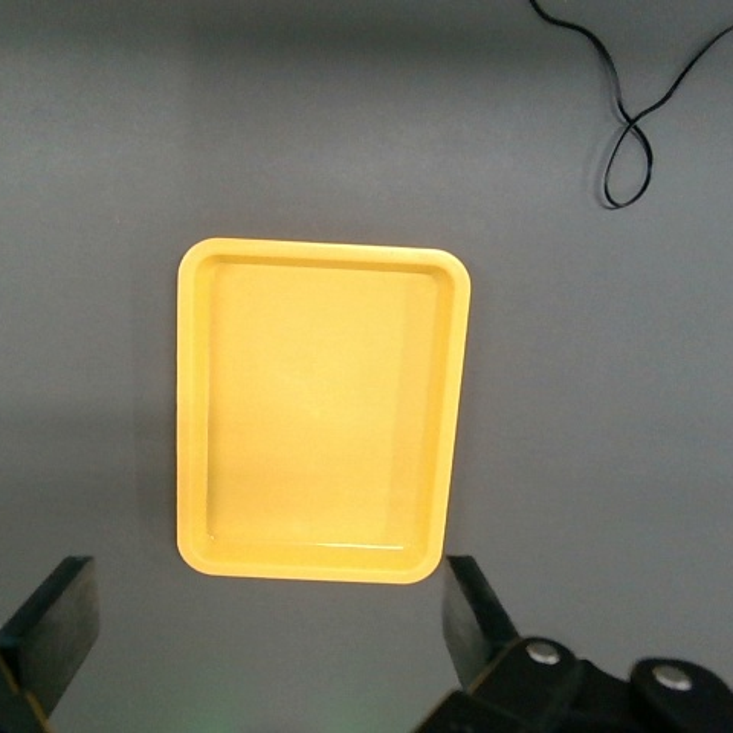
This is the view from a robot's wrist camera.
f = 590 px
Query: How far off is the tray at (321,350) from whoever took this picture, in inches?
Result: roughly 22.5 in
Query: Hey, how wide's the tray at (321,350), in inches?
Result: roughly 10.3 in
